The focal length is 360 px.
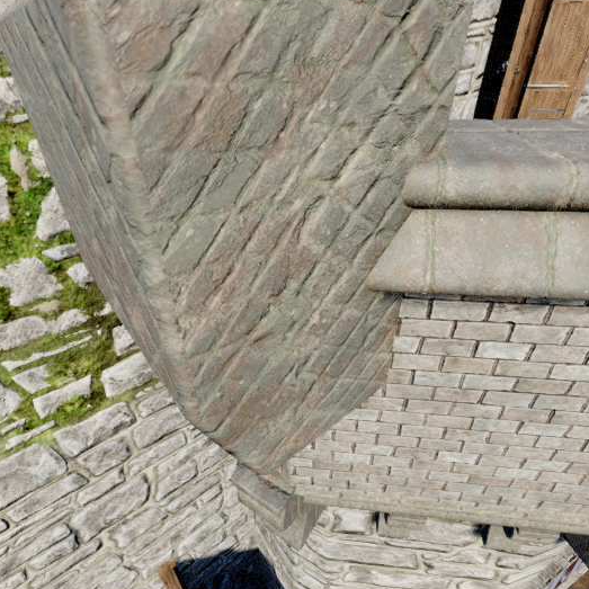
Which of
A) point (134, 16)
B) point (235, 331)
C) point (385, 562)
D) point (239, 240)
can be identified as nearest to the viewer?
point (134, 16)

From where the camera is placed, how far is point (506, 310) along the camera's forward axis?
5.73 ft

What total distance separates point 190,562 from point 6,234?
578 cm

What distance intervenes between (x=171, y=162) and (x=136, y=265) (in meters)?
0.29

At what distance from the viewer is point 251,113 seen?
85cm

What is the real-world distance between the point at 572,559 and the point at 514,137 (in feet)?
24.2

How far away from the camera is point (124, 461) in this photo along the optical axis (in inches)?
152

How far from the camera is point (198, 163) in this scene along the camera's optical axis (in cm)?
82

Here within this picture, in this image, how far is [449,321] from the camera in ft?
5.96

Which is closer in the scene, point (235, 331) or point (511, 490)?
point (235, 331)

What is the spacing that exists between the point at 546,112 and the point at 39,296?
775 centimetres

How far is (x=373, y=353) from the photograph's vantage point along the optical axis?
5.98 feet

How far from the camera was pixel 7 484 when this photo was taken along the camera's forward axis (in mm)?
3103

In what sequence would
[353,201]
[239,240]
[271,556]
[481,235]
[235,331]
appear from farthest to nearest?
[271,556]
[481,235]
[353,201]
[235,331]
[239,240]

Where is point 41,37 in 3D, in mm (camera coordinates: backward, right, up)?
(-832, -598, 606)

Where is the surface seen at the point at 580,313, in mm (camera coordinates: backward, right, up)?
(-1718, 1332, -88)

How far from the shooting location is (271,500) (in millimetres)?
2759

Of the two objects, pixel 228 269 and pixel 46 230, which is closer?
pixel 228 269

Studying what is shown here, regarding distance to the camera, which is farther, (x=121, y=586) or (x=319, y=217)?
(x=121, y=586)

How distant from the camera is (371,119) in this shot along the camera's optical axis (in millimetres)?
1104

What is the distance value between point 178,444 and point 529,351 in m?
3.87

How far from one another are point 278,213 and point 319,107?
0.30 m

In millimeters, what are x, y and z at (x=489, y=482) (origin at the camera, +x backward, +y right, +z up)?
(-2557, 1357, -1312)
